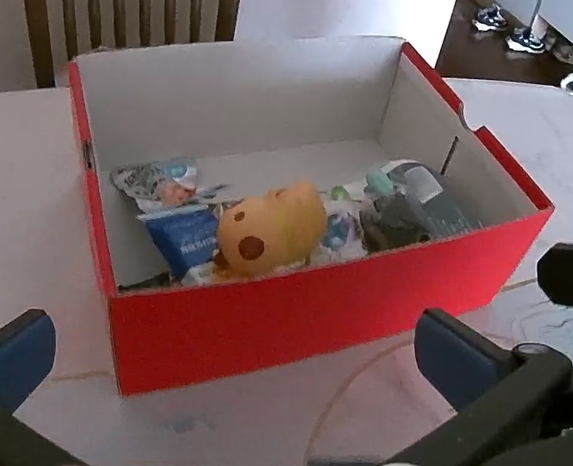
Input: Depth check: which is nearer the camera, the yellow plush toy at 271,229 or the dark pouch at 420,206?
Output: the yellow plush toy
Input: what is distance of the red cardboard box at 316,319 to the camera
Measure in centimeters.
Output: 31.6 centimeters
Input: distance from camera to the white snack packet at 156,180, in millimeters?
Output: 411 millimeters
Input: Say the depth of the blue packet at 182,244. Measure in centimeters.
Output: 33.1 centimeters
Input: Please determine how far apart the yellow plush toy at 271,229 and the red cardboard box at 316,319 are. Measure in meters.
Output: 0.057 meters
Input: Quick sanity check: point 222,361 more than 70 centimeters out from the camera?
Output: no
